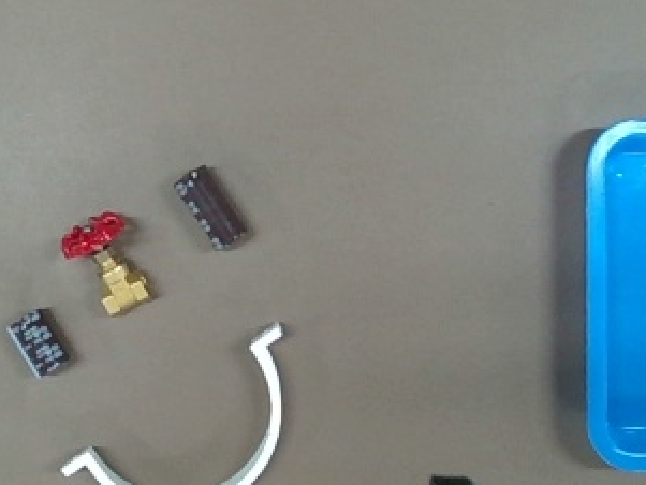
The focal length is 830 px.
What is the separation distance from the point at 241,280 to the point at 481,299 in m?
0.188

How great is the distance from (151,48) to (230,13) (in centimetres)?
6.7

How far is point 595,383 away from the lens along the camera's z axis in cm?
64.6

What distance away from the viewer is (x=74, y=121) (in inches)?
24.82

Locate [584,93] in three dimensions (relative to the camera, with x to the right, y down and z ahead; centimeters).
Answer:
(20.2, -11.7, 66.7)

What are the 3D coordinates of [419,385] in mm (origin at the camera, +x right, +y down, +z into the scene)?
(73, 111, 667)

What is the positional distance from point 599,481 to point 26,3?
0.585 m

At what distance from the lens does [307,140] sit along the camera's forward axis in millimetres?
649

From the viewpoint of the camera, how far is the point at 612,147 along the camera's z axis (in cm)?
63.8

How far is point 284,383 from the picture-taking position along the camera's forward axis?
65.6 centimetres

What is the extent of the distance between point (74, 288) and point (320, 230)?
19.8 cm

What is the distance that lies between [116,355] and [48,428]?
7.9 cm

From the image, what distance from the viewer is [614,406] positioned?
2.232 feet

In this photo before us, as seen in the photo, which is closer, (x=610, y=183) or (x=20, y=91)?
(x=20, y=91)

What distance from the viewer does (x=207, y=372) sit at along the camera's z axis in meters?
0.650

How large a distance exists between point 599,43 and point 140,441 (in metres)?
0.474

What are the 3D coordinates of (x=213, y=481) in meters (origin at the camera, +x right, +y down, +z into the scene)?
(-0.087, 0.188, 0.655)

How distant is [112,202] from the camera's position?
0.637 m

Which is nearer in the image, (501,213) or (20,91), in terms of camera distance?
(20,91)

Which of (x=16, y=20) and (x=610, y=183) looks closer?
(x=16, y=20)

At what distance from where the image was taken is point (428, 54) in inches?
25.76
